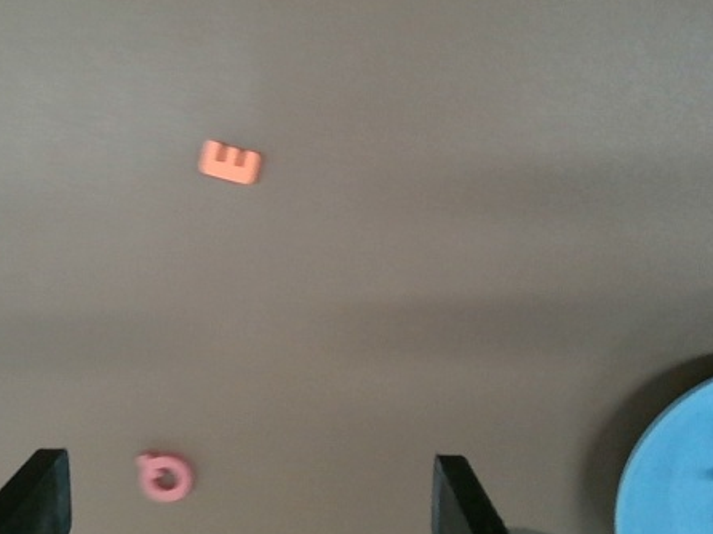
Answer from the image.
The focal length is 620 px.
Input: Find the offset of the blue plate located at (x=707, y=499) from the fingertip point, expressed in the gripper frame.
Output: Right 0.268 meters, down 0.110 meters and forward 0.208 meters.
